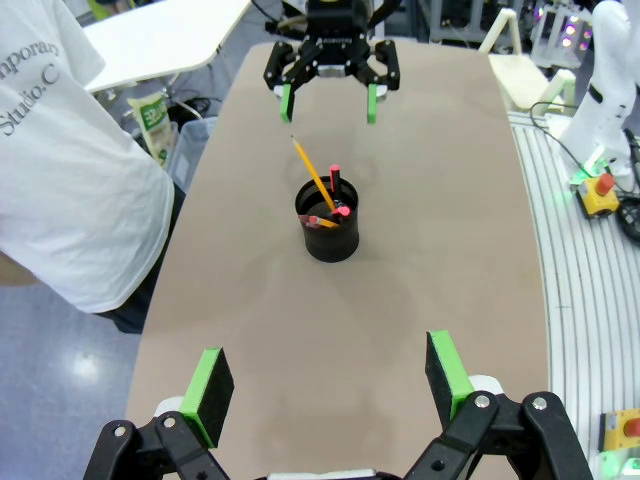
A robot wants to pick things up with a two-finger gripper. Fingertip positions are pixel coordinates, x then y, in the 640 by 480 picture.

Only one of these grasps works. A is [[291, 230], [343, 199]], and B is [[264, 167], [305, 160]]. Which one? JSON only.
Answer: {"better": "A", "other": "off_balance"}

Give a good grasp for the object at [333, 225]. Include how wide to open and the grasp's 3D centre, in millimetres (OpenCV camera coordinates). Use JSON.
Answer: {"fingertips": [[296, 233], [336, 189]], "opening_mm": 81, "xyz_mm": [-7, -47, 459]}

